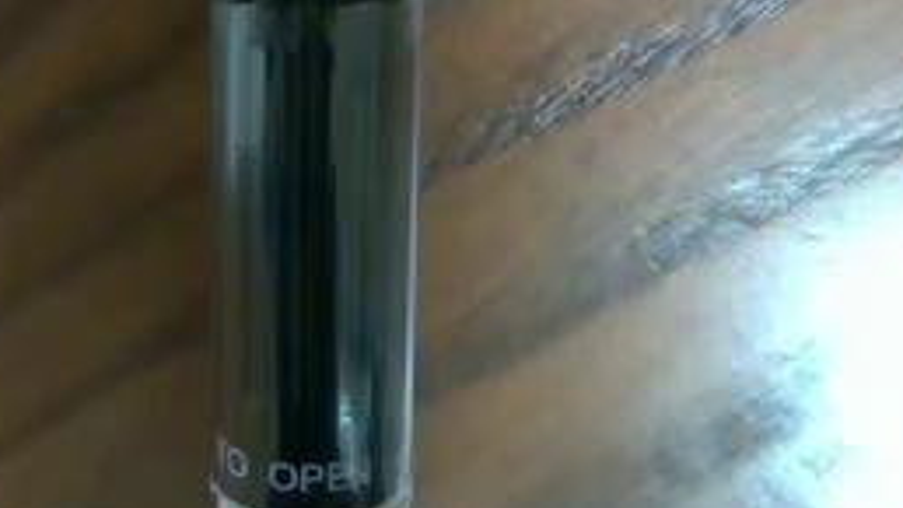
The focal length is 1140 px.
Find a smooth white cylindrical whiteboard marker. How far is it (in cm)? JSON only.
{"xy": [320, 12], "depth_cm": 7.4}
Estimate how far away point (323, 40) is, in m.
0.074
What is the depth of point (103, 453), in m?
0.111
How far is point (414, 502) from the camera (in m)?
0.109
